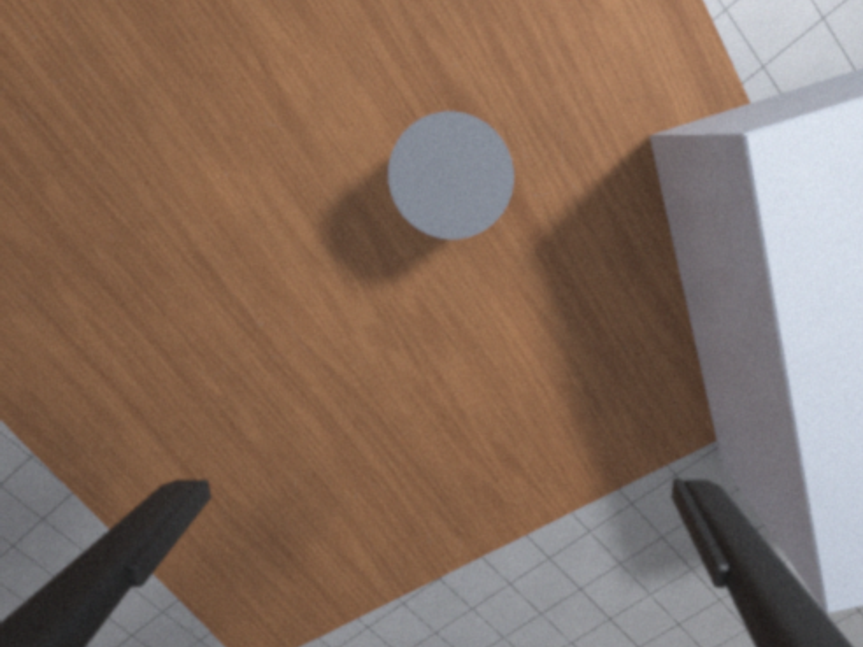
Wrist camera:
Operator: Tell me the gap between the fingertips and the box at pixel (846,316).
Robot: 14.3 centimetres.
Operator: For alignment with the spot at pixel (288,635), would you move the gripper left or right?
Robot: Left.
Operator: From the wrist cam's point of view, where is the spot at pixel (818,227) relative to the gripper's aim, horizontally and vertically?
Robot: 10.8 centimetres right / 3.2 centimetres up.
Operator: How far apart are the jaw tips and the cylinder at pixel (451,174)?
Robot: 11.9 centimetres.
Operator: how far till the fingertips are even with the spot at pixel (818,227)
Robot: 7.5 centimetres.
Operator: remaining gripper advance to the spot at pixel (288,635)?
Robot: 16.4 centimetres.
